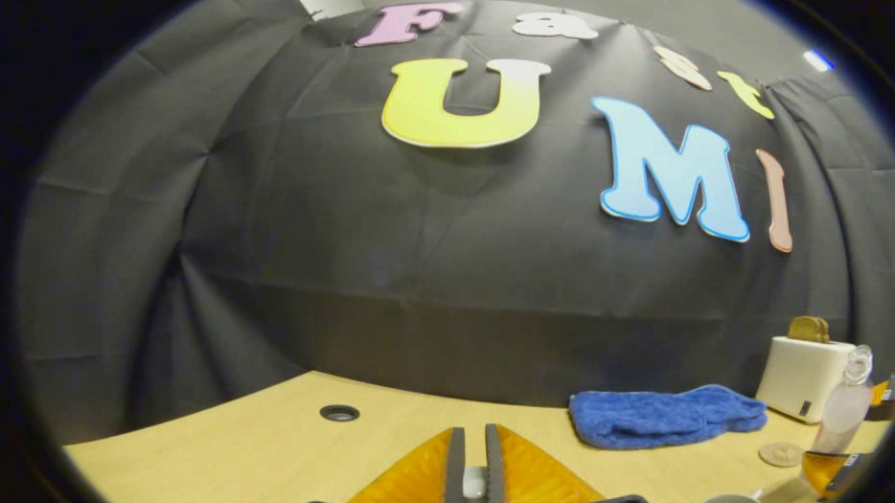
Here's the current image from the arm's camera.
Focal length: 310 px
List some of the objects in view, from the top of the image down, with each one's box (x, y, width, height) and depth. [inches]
yellow letter U: [382, 58, 169, 90], 19.3 in
blue letter M: [592, 97, 157, 145], 18.0 in
blue towel: [569, 384, 198, 65], 14.4 in

